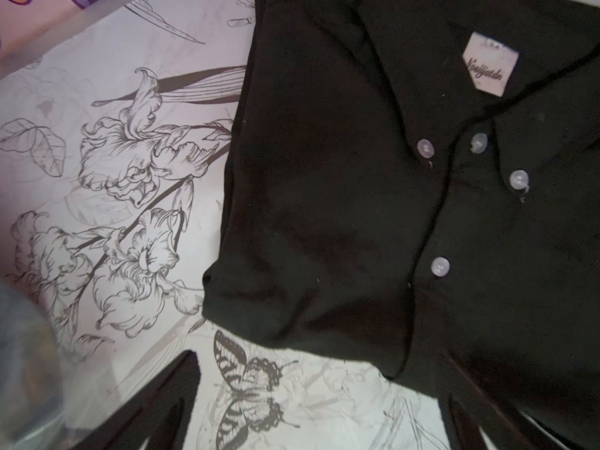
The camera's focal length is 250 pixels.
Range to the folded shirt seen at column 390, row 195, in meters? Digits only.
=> 0.160
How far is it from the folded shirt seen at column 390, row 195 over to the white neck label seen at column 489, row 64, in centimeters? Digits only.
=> 10.1
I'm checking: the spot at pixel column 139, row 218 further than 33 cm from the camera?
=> no
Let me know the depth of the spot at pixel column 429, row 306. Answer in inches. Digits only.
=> 6.0
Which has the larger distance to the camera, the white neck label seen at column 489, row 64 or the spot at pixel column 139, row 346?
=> spot at pixel column 139, row 346
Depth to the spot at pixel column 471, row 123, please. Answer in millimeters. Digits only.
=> 155
